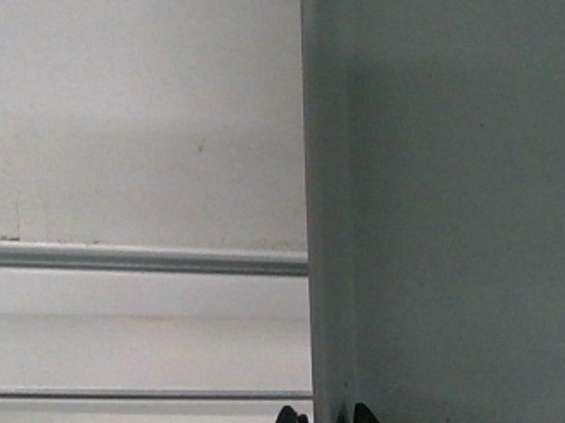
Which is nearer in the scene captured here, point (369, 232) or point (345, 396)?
point (345, 396)

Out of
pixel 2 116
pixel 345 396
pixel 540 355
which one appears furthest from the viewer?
pixel 2 116

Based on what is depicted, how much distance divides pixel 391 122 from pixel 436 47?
0.055ft

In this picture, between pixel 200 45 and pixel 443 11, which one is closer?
pixel 443 11

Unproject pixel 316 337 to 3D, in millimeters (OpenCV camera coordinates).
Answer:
(5, 17, 94)

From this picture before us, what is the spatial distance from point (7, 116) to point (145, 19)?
0.069 metres

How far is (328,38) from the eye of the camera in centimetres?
12.6

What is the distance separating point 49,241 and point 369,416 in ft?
0.601

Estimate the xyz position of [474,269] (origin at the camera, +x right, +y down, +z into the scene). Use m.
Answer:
(0.031, 0.009, 0.112)

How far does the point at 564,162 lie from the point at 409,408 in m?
0.051

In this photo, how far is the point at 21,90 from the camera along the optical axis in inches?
10.55

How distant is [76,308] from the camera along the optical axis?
10.33 inches

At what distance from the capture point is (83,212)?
250 millimetres

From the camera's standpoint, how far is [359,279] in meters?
0.107

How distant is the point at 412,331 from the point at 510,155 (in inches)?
1.42

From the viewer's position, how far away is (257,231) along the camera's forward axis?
25.7 cm

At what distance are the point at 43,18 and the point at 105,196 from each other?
84 mm

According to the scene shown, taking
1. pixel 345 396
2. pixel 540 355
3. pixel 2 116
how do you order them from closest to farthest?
pixel 345 396, pixel 540 355, pixel 2 116

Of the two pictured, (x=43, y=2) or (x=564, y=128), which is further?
(x=43, y=2)

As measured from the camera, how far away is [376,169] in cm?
11.5

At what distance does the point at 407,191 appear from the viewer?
0.114m

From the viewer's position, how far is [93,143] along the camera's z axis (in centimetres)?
26.2

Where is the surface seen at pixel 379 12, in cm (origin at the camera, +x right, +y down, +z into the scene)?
(1.7, -3.4, 12.4)
